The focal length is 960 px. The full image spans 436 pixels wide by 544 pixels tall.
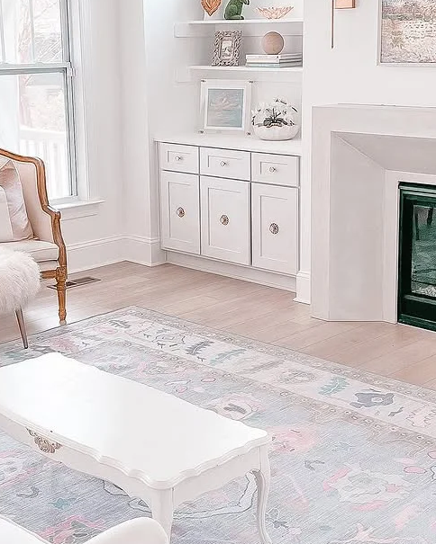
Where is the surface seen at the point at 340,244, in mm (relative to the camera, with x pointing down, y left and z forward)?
(-154, -664, 5177)

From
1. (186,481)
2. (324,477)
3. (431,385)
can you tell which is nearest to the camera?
(186,481)

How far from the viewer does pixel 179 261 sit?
6.53m

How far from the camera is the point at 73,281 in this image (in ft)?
20.2

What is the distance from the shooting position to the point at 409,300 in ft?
17.2

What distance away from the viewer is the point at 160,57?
6.29 metres

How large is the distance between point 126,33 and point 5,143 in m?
1.10

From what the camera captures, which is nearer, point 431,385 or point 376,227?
point 431,385

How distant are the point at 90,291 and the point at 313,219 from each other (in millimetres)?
1542

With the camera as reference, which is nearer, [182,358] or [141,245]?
[182,358]

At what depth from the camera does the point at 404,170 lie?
5083 mm

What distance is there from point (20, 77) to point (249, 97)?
4.95ft

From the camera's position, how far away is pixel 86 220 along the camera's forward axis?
21.1 feet

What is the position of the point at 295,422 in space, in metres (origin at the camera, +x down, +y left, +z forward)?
(0.61, -0.32, 3.99)

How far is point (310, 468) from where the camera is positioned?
3.61m

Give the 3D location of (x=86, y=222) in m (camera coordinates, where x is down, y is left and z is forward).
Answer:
(-0.34, 0.89, 6.45)

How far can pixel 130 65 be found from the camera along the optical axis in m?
6.33

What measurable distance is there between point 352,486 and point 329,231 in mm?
1937

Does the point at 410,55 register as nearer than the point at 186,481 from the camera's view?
No

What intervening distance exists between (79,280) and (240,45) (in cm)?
190

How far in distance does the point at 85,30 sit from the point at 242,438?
394cm

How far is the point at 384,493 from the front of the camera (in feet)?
11.2

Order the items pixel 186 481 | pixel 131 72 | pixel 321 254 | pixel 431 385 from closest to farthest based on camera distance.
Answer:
pixel 186 481 < pixel 431 385 < pixel 321 254 < pixel 131 72
